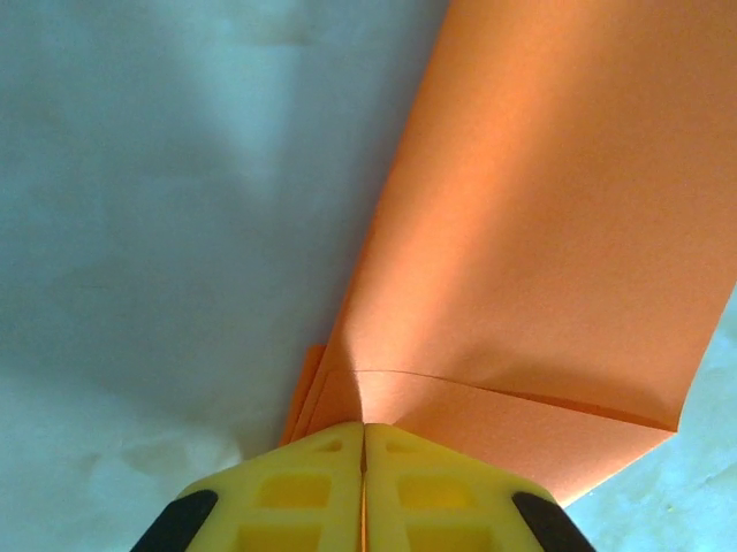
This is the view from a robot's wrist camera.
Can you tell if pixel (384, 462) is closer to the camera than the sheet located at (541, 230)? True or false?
true
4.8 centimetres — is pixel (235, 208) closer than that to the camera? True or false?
false
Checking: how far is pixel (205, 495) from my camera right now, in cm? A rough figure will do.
6 centimetres
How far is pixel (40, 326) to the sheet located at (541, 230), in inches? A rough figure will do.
4 inches
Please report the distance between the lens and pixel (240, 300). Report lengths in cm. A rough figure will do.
8 centimetres
